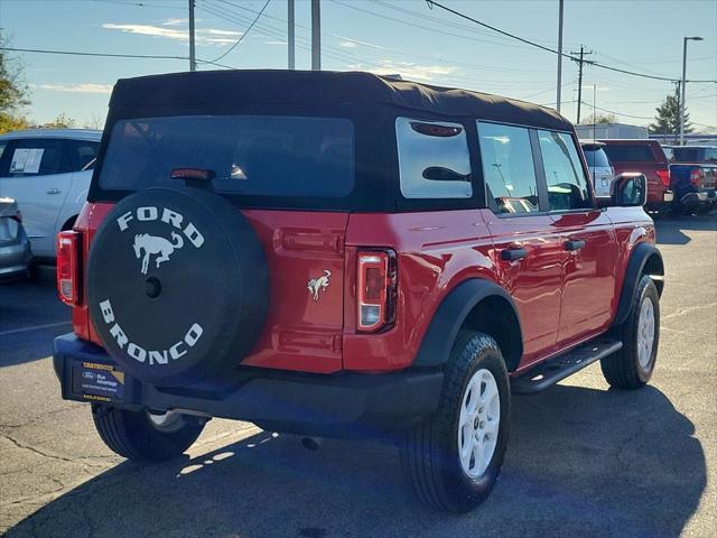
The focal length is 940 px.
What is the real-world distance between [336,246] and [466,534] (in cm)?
135

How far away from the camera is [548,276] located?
5.02 m

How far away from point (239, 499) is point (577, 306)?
232 centimetres

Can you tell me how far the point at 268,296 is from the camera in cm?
372

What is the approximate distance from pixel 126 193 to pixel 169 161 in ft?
0.83

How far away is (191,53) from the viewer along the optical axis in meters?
35.9

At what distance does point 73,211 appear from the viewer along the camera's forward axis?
35.2 feet

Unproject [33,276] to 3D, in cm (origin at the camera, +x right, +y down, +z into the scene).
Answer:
(-412, 9, 1194)

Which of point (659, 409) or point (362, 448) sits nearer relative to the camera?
point (362, 448)

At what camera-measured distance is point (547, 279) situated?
501 cm

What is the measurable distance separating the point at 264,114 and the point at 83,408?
107 inches

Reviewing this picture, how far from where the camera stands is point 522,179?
5070 mm

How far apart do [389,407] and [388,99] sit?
1.25 meters

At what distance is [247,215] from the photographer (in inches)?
151

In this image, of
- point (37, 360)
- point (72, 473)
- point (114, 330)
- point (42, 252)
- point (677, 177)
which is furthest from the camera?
point (677, 177)

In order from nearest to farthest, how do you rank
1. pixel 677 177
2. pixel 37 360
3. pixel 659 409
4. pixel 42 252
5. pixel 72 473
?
pixel 72 473 → pixel 659 409 → pixel 37 360 → pixel 42 252 → pixel 677 177

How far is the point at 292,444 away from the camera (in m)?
5.20

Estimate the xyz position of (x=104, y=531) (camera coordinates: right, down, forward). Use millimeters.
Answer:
(-1067, 1105, 3965)

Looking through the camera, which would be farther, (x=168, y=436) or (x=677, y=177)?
(x=677, y=177)

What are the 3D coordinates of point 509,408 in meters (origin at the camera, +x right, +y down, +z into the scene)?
(0.71, 0.66, 4.45)

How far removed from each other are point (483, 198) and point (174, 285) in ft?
5.32

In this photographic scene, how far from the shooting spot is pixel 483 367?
419 cm

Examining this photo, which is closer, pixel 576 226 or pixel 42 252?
pixel 576 226
